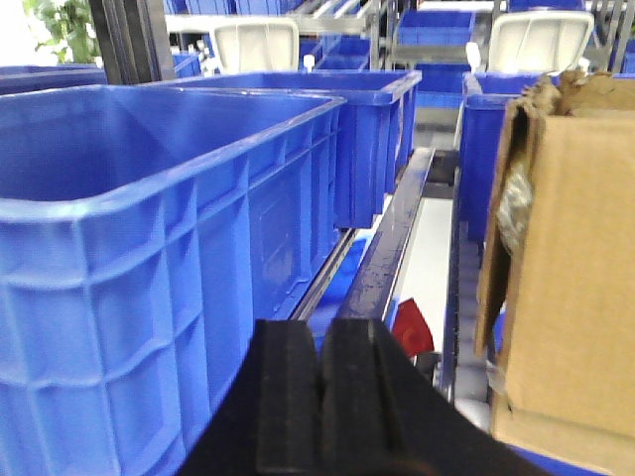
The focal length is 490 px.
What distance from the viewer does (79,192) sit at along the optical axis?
582mm

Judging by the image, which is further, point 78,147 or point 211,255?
point 78,147

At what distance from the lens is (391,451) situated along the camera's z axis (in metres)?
0.071

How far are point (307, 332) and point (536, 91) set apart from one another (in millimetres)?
199

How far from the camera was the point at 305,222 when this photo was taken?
0.440 m

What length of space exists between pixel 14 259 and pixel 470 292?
0.392 m

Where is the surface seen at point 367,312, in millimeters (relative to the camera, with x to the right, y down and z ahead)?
(40, 73, 383)

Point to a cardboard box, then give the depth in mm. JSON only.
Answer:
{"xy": [566, 268], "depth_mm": 232}

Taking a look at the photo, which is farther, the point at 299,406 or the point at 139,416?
the point at 139,416

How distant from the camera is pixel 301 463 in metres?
0.068

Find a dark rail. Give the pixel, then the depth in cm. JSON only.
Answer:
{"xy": [393, 239], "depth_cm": 52.6}

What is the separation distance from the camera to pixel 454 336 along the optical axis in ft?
1.355

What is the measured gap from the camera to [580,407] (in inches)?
9.87

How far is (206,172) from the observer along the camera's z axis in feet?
0.796

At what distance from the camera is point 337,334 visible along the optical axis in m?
0.104

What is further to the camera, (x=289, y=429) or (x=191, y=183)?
(x=191, y=183)

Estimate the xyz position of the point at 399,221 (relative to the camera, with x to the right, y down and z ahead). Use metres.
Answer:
(0.099, 0.001, 0.580)

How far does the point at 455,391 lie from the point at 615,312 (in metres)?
0.140

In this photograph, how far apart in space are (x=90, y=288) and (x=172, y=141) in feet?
1.490
